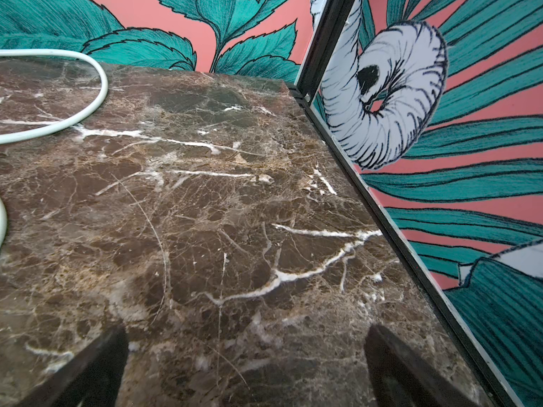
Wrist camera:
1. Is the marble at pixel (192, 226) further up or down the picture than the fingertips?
Up
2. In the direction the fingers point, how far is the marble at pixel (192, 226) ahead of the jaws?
11.2 cm
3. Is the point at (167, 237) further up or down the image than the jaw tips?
Up
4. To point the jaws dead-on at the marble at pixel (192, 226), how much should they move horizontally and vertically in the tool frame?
Left by 4.7 cm and down by 2.4 cm
